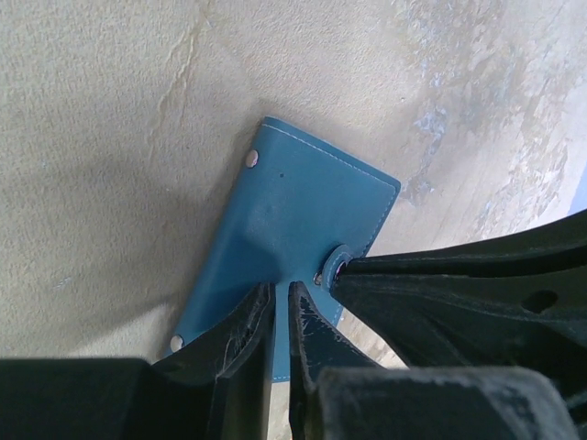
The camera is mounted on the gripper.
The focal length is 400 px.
Query: depth of point [499, 242]
Answer in mm. Just the number.
Result: 137
Query: How far is point [38, 204] from me, looking through this camera? Answer in mm. Just the number.
Result: 107
Query: Report the depth value at point [61, 90]. Answer in mm. Just the number.
Result: 101
Query: I'd like the distance from the camera to point [563, 351]. Answer in mm. Just the number.
Result: 112
Query: Is point [370, 316] farther from the camera than point [171, 219], or is it the other way around?
Result: point [370, 316]
Query: Calculate the distance from point [563, 351] to point [190, 335]. Answer in mm. Just the number.
Result: 122
Query: What depth does the camera see point [190, 335] at? Answer in mm. Just the number.
Result: 145
